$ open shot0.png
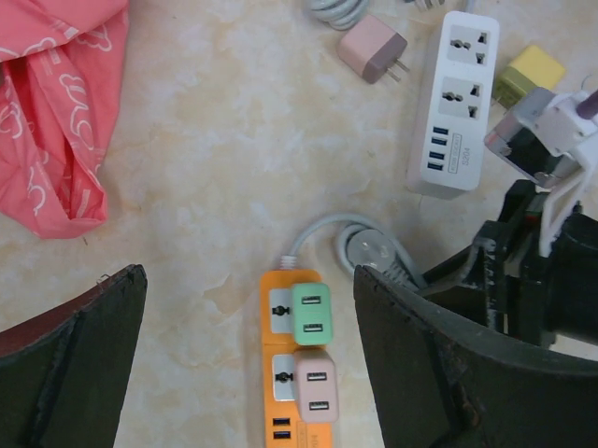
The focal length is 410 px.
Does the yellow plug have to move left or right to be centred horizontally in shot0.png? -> Left.
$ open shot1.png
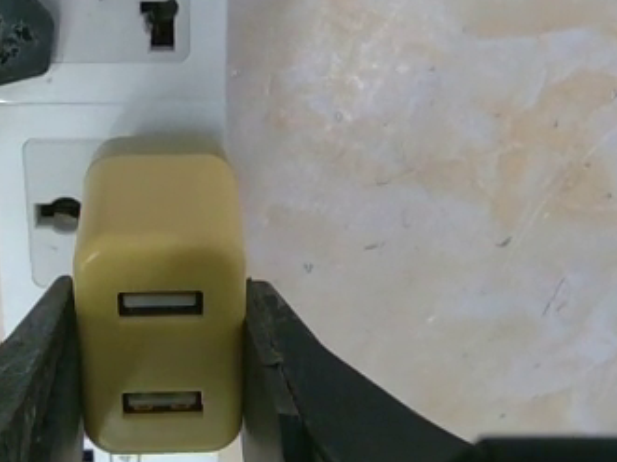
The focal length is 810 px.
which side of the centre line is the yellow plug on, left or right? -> Left.
